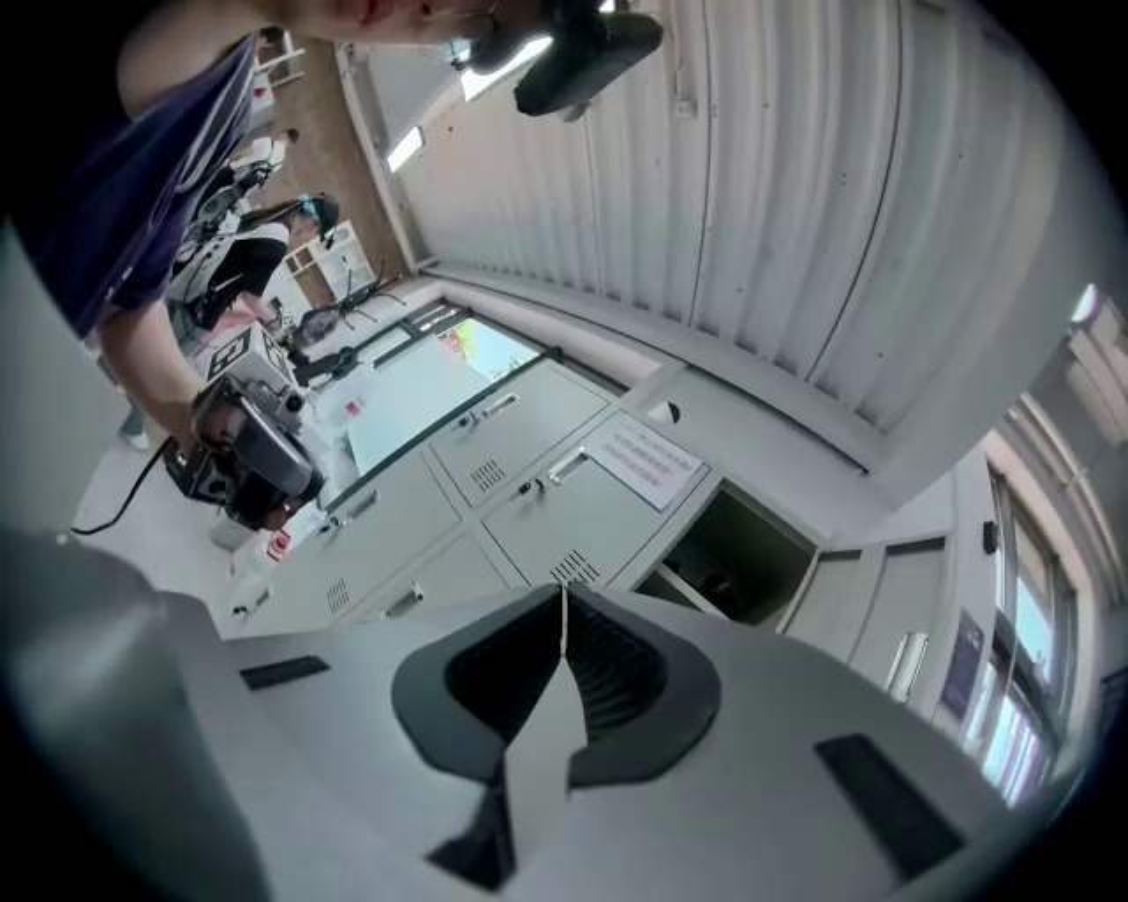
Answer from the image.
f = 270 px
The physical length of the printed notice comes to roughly 24.7 centimetres.
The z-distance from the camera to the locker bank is 56.3 centimetres.
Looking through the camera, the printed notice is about 56.0 centimetres away.
